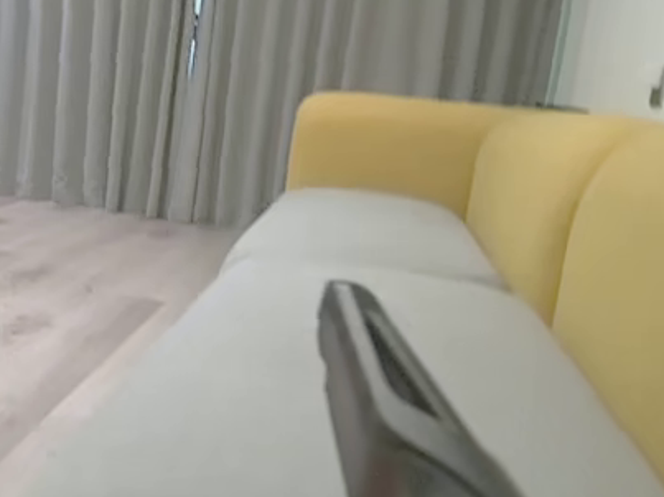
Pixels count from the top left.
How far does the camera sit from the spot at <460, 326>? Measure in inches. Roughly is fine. About 48 in.
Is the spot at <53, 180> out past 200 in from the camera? nope
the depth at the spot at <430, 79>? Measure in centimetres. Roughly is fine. It's 355 cm away.
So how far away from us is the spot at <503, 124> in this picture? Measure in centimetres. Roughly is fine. Looks like 257 cm.
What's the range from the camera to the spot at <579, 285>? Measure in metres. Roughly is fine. About 1.45 m.
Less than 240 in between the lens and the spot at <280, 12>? yep
